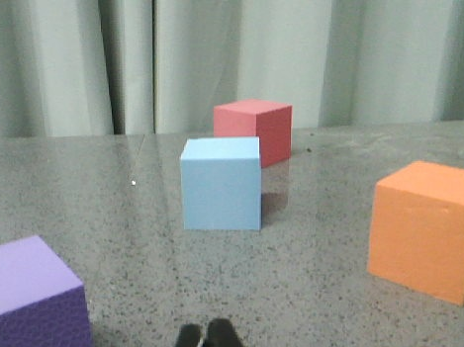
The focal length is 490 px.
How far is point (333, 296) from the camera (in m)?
0.298
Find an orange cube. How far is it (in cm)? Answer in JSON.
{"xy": [437, 226], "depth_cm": 27.6}
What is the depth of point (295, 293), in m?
0.302
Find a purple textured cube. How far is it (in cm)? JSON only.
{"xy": [3, 342], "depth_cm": 19.0}
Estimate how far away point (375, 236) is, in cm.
30.7
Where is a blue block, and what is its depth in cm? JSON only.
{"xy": [222, 183], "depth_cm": 37.4}
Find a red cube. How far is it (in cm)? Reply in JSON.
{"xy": [253, 128], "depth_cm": 50.6}
